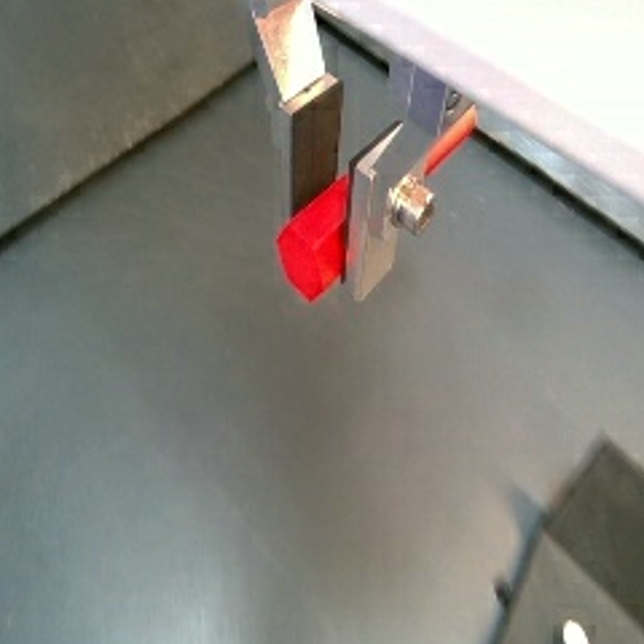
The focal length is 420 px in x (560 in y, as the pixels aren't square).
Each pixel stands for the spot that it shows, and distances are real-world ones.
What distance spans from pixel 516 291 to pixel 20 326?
0.27m

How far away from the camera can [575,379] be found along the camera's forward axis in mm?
230

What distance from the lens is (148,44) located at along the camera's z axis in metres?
0.26

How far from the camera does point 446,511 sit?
190 mm

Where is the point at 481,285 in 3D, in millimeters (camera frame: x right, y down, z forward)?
(94, -16, 251)

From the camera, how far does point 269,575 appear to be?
169mm

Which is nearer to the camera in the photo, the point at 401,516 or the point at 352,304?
the point at 401,516

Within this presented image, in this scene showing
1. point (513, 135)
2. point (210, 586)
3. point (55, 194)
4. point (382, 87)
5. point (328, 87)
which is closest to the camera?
point (328, 87)

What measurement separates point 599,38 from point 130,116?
0.26 meters

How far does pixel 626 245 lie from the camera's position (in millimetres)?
282

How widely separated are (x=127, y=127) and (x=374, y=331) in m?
0.18

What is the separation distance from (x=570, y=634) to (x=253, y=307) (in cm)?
17.5

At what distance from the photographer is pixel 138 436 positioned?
0.19 m

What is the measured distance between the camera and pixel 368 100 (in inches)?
12.46

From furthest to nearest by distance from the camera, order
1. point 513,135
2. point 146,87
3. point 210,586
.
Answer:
1. point 513,135
2. point 146,87
3. point 210,586

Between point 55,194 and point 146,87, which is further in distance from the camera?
point 146,87

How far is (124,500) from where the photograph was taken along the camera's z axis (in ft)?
0.57

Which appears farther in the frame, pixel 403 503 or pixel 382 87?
pixel 382 87

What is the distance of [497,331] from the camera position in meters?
0.24

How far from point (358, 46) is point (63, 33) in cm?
21.5

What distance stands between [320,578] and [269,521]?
0.03 metres

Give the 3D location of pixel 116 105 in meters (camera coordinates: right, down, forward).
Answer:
(-0.123, -0.097, 0.248)

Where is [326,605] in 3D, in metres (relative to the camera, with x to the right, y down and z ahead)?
(0.002, 0.085, 0.167)
